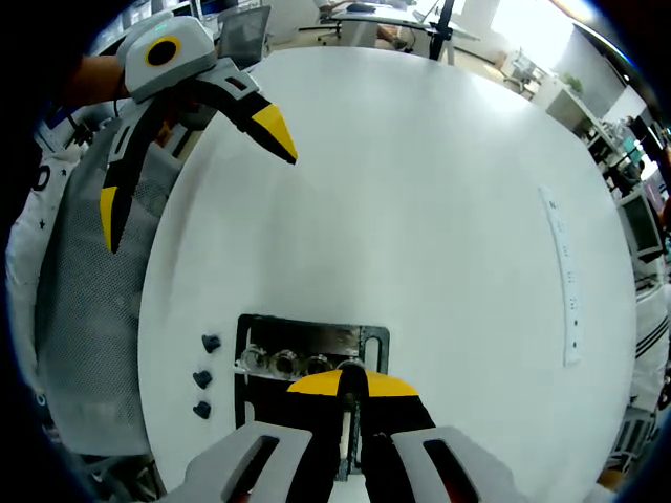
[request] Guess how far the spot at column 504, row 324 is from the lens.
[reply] About 19.8 cm
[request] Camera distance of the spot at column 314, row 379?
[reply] About 9.1 cm
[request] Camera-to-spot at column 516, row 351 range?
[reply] About 18.9 cm
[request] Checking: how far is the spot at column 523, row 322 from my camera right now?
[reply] About 19.9 cm
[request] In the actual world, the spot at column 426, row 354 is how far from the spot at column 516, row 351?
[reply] About 12.4 cm
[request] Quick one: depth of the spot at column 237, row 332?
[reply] About 18.3 cm
